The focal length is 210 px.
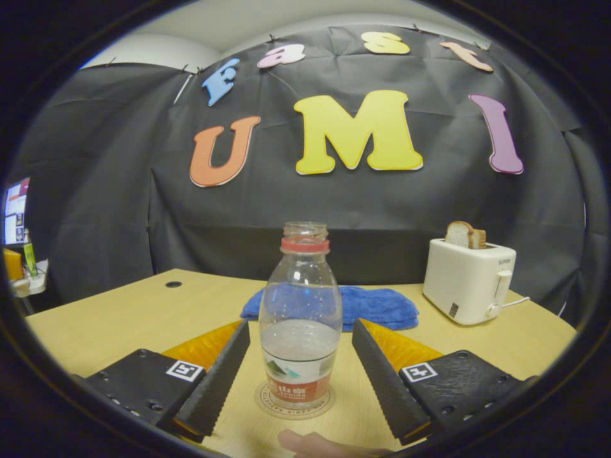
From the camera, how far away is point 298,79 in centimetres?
62.3

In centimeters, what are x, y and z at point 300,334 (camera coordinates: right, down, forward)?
(-0.4, 8.5, 12.8)

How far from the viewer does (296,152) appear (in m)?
0.630

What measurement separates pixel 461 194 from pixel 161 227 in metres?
1.267

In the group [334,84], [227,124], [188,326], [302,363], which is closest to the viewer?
[302,363]

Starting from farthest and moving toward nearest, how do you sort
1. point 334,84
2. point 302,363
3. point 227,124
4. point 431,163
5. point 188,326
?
1. point 227,124
2. point 334,84
3. point 431,163
4. point 188,326
5. point 302,363

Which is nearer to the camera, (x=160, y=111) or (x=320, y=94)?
(x=320, y=94)

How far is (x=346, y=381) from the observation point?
19.1 centimetres

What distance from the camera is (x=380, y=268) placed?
57.2 centimetres

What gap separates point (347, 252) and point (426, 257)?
241 millimetres

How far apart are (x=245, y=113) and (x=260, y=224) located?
567 millimetres

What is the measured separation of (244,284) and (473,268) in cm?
61.6

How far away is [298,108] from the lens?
0.614m

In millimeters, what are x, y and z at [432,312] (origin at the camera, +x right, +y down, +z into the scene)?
(292, 213, 368)

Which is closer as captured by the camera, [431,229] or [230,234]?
[431,229]

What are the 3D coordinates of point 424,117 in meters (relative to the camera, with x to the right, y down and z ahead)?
(0.357, -0.384, 0.453)

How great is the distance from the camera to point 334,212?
585mm

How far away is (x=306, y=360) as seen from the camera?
0.413ft

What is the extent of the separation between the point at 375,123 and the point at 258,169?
428 millimetres

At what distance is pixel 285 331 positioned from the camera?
5.10 inches

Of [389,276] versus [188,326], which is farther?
[389,276]

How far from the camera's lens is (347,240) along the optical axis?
0.579 metres

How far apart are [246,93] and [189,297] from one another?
3.213 ft
